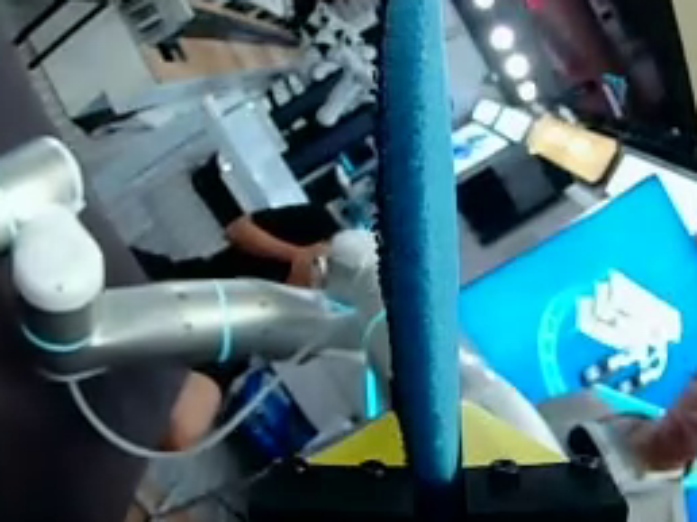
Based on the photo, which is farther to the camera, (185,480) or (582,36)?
(582,36)

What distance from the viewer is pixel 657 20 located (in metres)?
5.216

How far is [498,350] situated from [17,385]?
3.558 feet

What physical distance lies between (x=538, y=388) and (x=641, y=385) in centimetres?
26.6

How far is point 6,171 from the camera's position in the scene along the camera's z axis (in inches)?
20.96

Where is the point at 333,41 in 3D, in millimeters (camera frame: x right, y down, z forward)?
(-110, -1246, 3123)

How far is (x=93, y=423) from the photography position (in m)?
0.721

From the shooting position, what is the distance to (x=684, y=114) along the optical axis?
5.686m

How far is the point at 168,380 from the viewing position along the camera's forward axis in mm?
985

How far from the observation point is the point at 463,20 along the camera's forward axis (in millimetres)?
6135

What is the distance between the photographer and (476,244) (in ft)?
19.093

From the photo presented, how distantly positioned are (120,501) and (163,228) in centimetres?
233.8

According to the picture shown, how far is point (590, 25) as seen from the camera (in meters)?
5.893

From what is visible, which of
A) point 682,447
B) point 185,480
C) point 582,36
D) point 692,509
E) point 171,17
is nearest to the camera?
point 682,447

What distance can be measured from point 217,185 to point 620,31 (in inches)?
198.40

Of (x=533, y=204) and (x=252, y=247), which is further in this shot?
(x=533, y=204)

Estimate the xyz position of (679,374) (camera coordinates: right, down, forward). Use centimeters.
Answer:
(82.3, 31.6, 126.4)
